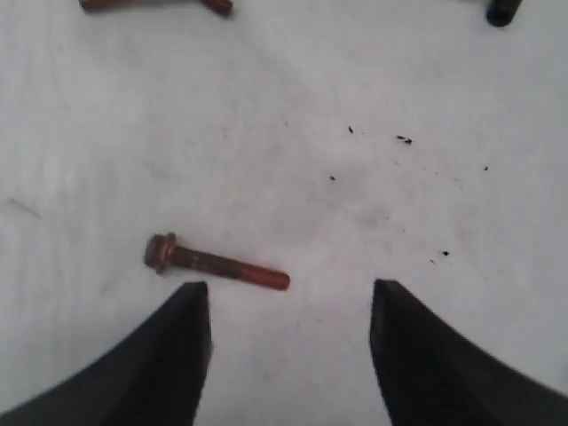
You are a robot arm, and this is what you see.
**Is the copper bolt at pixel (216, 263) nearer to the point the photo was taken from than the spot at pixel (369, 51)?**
Yes.

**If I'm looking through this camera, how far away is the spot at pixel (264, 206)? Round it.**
Approx. 0.24 metres.

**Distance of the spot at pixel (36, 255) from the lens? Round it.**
Approx. 0.20 metres.

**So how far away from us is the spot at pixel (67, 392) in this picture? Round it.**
Approx. 0.07 metres.

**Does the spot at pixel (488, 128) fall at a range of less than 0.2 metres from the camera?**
No.

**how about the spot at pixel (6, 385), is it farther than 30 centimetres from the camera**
No.

